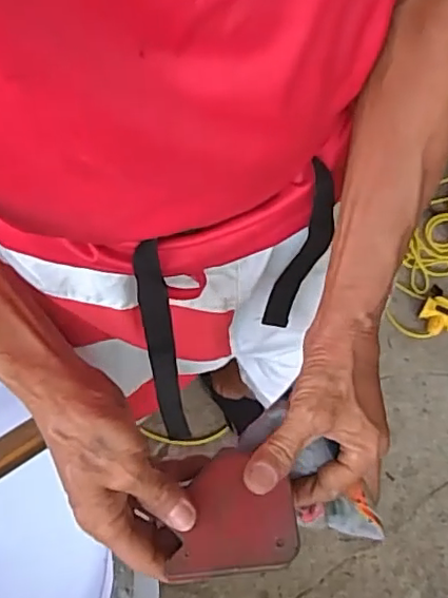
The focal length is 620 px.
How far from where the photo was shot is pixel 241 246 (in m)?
0.49

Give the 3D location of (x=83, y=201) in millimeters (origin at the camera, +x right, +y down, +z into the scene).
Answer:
(-80, -53, 362)

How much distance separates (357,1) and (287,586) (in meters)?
1.03

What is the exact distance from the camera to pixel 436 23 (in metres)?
0.38

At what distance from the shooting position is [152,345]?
20.88 inches

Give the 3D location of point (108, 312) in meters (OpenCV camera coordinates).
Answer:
(-0.107, 0.015, 0.573)

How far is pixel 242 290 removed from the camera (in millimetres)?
552

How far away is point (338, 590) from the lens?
111.7 centimetres

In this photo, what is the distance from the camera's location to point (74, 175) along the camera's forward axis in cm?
33.0

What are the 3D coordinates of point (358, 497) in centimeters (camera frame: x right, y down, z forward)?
(9.3, 13.8, 42.1)

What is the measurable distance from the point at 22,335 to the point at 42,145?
0.12 m

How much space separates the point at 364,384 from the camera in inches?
16.01

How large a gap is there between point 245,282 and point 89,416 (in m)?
0.22

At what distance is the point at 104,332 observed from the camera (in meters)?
0.59

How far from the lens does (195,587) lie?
1.09 m

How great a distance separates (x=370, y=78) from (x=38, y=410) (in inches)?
11.21
